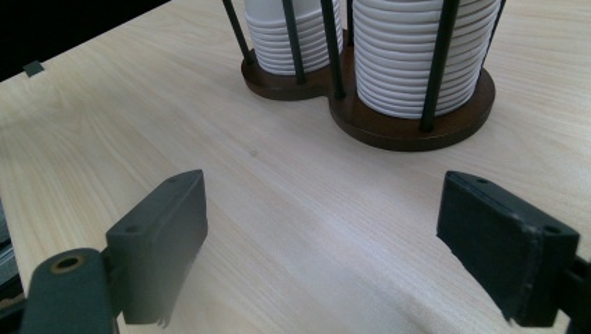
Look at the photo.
Q1. Which is nearer in depth, the surface at (290, 132) or the surface at (244, 220)?
A1. the surface at (244, 220)

Q2. Depth to the surface at (528, 311), please.
A2. 64 millimeters

Q3. Which is farther from the spot the photo was taken from, the surface at (244, 141) or the surface at (384, 194)?
A3. the surface at (244, 141)

Q4. Is the gap between the camera and the surface at (223, 320) smaller than 73 millimeters?
A4. no

Q5. how far away is the surface at (275, 221) from the camera in this shot
A5. 169 millimeters

Q6. Length of the straight line joining the surface at (244, 141) and the surface at (275, 221)?
A6. 75 millimeters

Q7. What's the length of the vector from the surface at (290, 132) to the surface at (223, 320)?
A7. 126 millimeters

